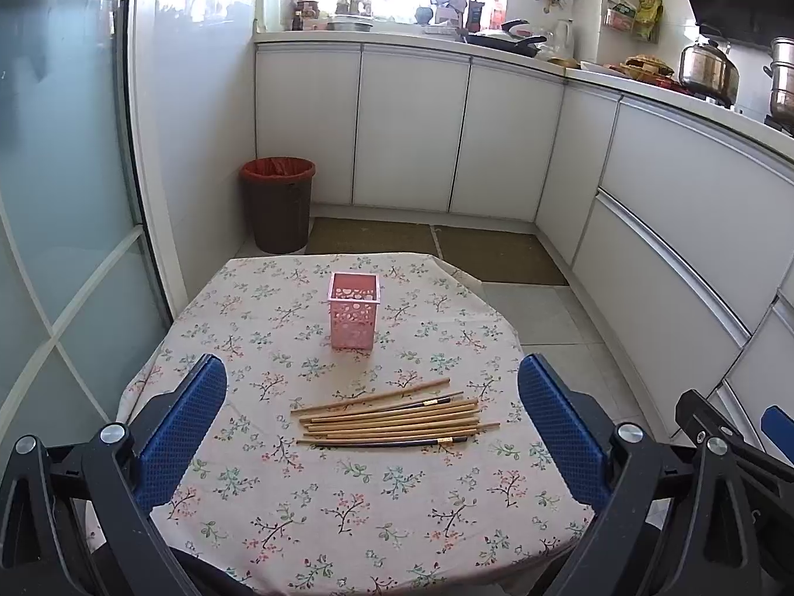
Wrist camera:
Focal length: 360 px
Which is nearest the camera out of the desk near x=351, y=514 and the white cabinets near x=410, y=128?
Going with the desk.

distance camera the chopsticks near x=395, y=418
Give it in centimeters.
Its depth is about 45.3 centimeters.

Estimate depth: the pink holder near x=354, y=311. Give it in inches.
20.6 inches.

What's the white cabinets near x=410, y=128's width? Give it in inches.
roughly 15.6 inches

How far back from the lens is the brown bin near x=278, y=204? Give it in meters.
1.162 meters, roughly.

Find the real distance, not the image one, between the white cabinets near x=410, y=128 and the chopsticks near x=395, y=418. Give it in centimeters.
Just about 110.0 centimeters.

